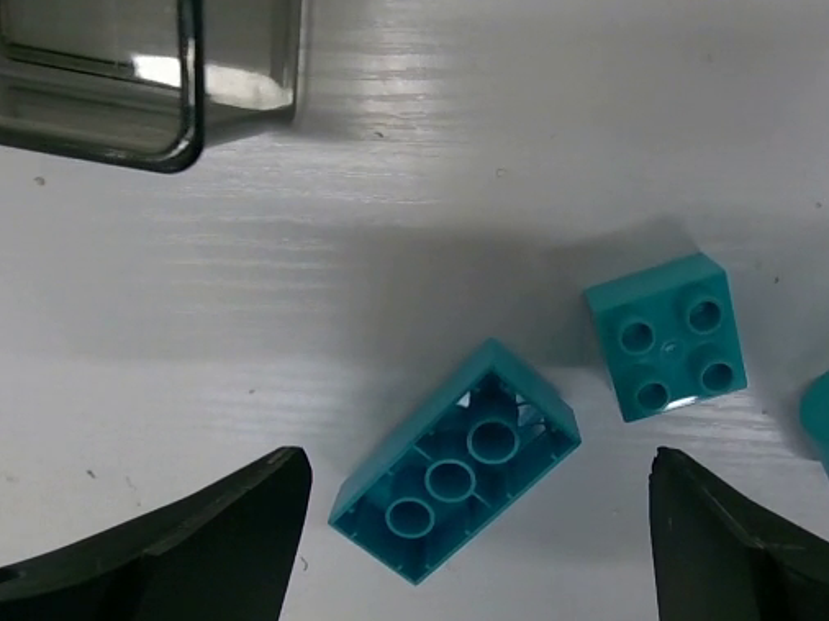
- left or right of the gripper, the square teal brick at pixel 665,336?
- right
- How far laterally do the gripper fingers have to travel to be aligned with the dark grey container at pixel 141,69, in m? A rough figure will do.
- left: 0.07 metres
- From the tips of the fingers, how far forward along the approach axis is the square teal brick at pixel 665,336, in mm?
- ~27 millimetres
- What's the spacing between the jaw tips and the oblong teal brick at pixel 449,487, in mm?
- ~18 millimetres
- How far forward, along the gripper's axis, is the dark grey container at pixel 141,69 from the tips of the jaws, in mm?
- ~66 millimetres
